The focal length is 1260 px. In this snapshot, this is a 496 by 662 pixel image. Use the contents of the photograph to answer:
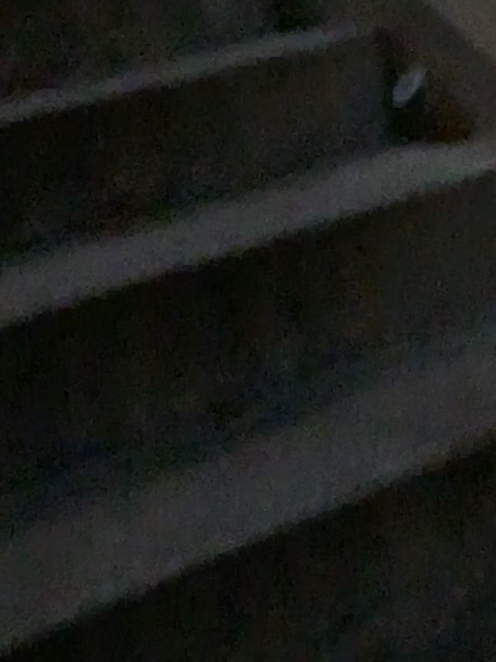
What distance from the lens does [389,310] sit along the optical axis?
5.11 ft

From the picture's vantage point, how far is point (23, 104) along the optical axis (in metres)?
1.66

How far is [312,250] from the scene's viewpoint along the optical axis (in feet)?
4.94

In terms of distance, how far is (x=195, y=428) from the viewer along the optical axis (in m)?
1.40

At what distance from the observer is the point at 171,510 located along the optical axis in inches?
46.9

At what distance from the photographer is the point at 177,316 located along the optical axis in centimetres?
144

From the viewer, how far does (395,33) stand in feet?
6.05

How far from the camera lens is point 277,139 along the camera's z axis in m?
1.81
